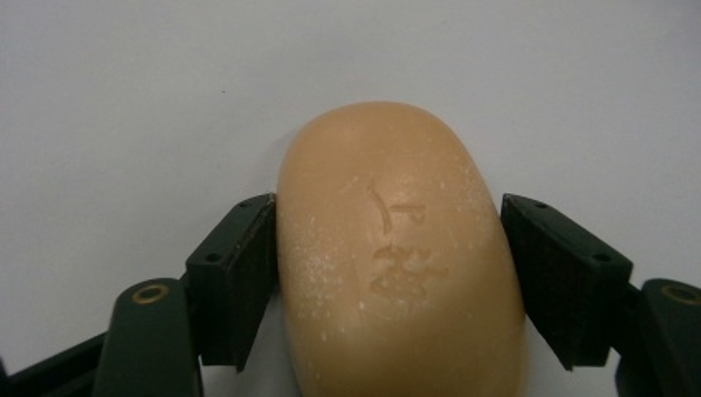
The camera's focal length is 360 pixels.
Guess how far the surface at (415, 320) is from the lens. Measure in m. 0.065 m
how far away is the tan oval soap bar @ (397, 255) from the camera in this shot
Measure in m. 0.070 m
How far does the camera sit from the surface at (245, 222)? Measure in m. 0.077 m
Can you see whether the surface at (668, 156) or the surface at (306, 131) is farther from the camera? The surface at (668, 156)
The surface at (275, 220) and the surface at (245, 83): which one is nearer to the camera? The surface at (275, 220)
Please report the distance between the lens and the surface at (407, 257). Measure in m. 0.070 m
